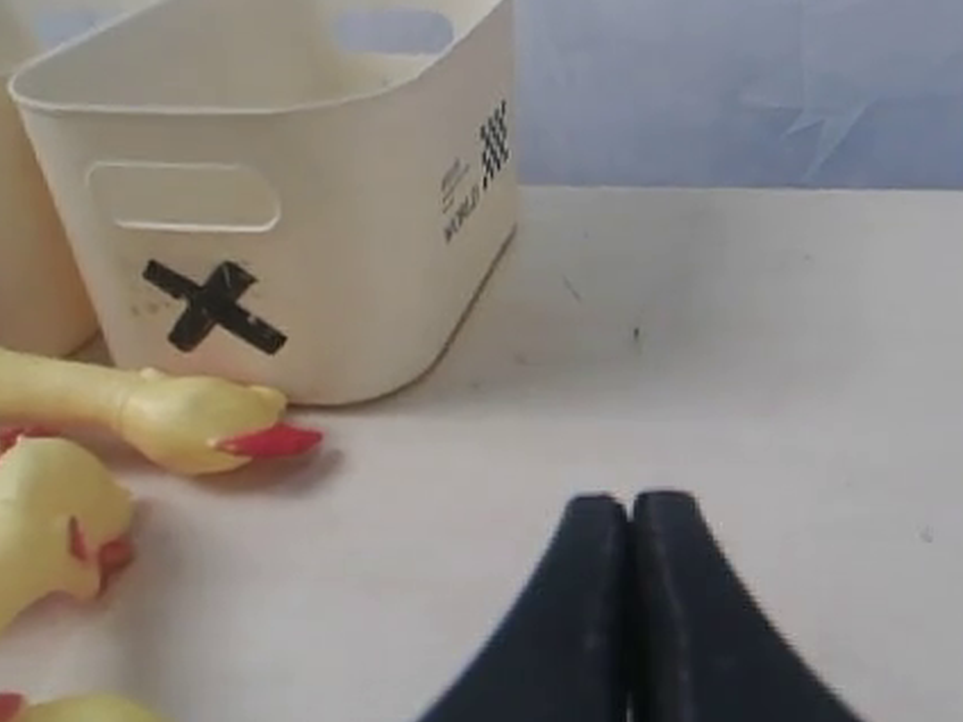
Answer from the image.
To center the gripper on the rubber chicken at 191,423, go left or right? left
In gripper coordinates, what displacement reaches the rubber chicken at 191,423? 0.169 m to the left; 0.135 m down; 0.293 m forward
